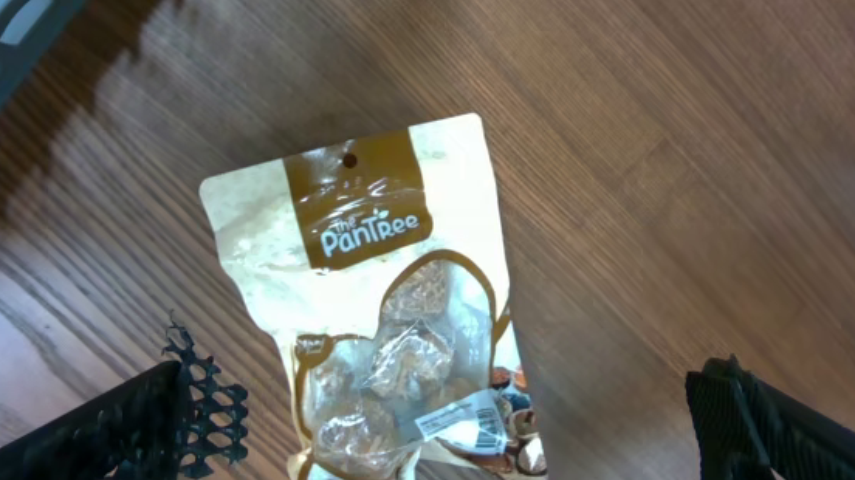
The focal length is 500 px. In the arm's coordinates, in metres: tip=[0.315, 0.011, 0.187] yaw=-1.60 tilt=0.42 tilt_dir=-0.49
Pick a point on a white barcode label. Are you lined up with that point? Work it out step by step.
White barcode label: pixel (460, 420)
Where the gripper would land: (378, 248)
Error right in the picture ≈ 0.044 m
Error up in the picture ≈ -0.093 m
Picture right, in the arm's axes = (cos(yaw), sin(yaw)) = (cos(-1.60), sin(-1.60)) = (-0.029, -1.000)
Picture up, in the arm's axes = (-sin(yaw), cos(yaw)) = (1.000, -0.029)
Move = error right × picture right + error up × picture up = 0.044 × (-0.029, -1.000) + (-0.093) × (1.000, -0.029) = (-0.094, -0.041) m
Target = tip + move = (0.315, 0.011) + (-0.094, -0.041) = (0.221, -0.030) m
Distance to move = √((-0.094)² + (-0.041)²) = 0.103 m
Lined up (within 0.02 m)? 0.103 ≥ 0.02, so no
